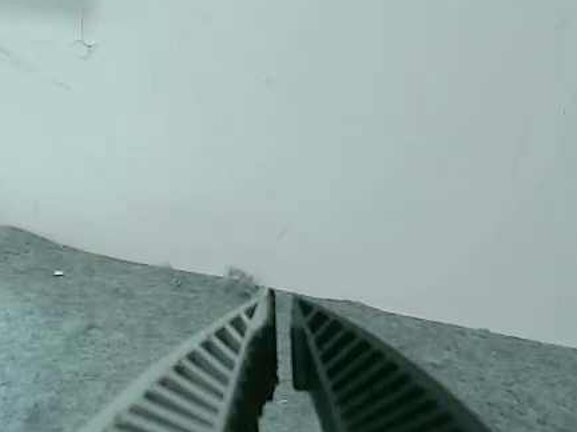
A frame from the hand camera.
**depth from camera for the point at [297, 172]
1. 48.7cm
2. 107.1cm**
1. 48.7cm

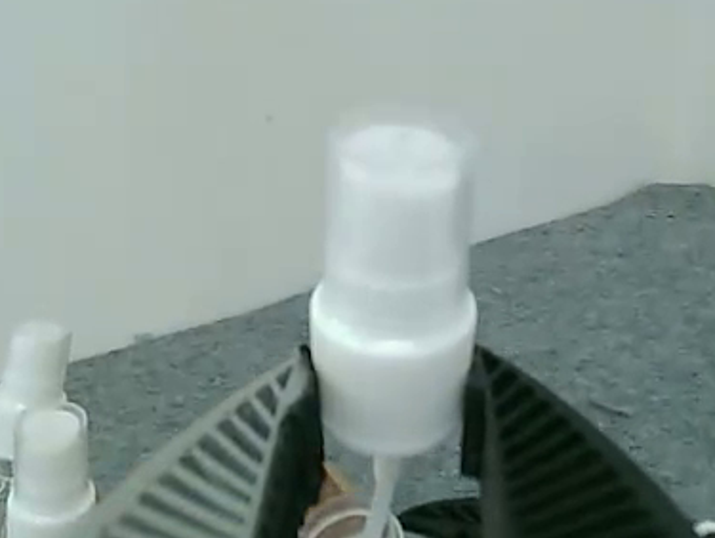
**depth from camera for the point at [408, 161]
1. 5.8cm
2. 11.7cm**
2. 11.7cm

